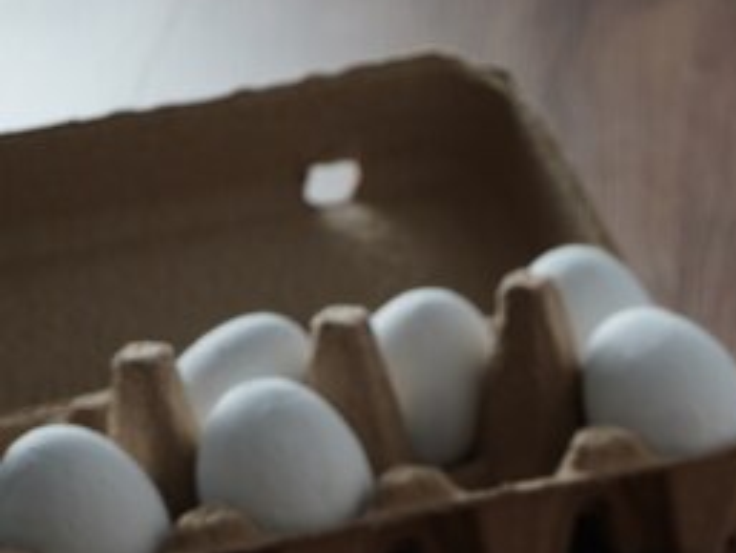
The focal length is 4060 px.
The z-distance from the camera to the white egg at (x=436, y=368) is 125 centimetres.
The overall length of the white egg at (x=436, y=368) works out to 5 centimetres.
